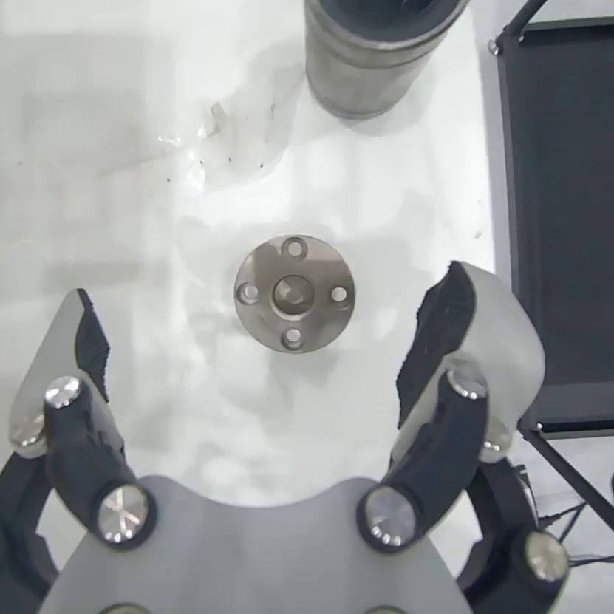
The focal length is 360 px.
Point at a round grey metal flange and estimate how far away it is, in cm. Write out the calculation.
Location: (294, 287)
Edge pixels: (233, 294), (355, 294)
Apparent size = 355 - 233 = 122 px
Physical size: about 5.4 cm
Depth = focal length * physical size / apparent size = 360 * 5.4 / 122 = 15.9 cm
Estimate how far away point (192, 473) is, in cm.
20.7
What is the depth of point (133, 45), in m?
0.179
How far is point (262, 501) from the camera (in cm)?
20.3
